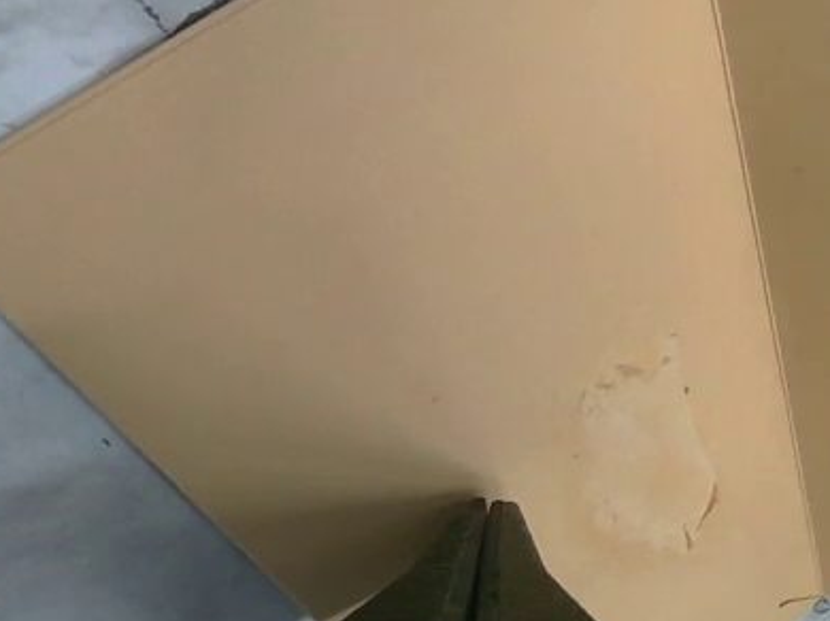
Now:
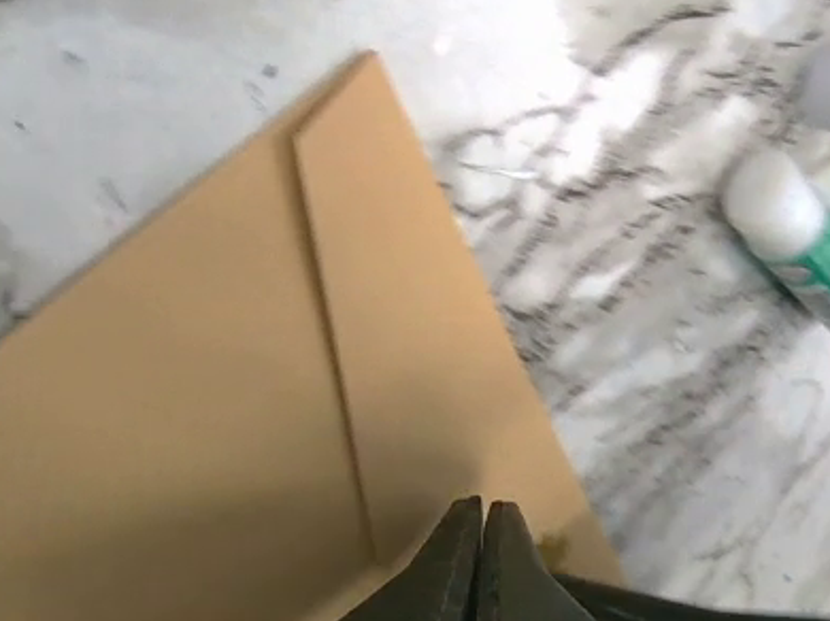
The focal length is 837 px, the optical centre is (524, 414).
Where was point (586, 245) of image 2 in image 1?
out of view
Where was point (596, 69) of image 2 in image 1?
out of view
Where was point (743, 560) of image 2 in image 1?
out of view
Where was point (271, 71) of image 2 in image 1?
out of view
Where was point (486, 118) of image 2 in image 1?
out of view
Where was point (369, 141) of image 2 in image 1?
out of view
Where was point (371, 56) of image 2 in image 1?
out of view
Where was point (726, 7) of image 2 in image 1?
out of view
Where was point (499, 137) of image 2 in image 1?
out of view
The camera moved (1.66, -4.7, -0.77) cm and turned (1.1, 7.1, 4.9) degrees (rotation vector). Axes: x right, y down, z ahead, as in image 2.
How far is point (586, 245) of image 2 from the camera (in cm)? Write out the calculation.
Same point in image 1: out of view, so can't triangulate
Depth ≈ 16.0 cm
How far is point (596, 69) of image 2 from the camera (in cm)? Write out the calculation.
Same point in image 1: out of view, so can't triangulate
Depth ≈ 14.5 cm
